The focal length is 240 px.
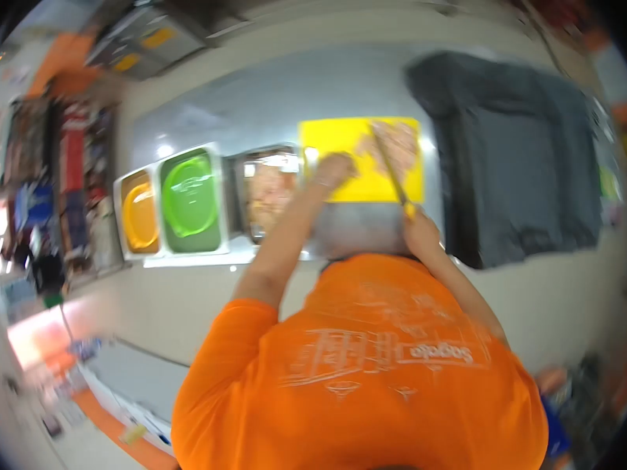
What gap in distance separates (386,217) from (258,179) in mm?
394

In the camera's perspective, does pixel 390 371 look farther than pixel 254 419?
Yes

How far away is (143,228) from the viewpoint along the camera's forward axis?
2.322ft

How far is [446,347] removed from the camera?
217 millimetres

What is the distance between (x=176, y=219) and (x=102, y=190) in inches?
79.66

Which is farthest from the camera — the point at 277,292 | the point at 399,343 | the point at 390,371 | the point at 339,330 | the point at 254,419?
the point at 277,292

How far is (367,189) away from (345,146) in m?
0.135

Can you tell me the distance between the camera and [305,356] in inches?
9.20

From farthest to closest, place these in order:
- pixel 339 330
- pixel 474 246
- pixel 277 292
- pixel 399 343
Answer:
pixel 474 246 → pixel 277 292 → pixel 339 330 → pixel 399 343

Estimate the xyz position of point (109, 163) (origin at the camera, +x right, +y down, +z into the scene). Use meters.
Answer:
(-1.992, -0.726, 1.639)

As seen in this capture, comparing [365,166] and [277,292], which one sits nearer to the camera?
[277,292]

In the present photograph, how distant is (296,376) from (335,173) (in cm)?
47.3

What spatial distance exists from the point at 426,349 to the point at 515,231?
47.3 cm

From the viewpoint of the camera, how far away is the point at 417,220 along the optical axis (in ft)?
1.735

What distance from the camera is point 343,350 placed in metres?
0.239

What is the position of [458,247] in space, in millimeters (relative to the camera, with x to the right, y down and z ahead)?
(406, 34, 580)

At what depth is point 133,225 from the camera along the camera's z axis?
2.366 feet

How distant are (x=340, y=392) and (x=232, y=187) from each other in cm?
68.1

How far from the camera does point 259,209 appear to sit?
0.710 meters

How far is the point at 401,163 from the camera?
2.005 feet

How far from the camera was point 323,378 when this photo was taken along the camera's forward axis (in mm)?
209

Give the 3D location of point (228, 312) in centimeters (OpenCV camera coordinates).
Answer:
(-13.3, 12.2, 34.8)

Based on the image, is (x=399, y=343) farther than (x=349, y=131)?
No
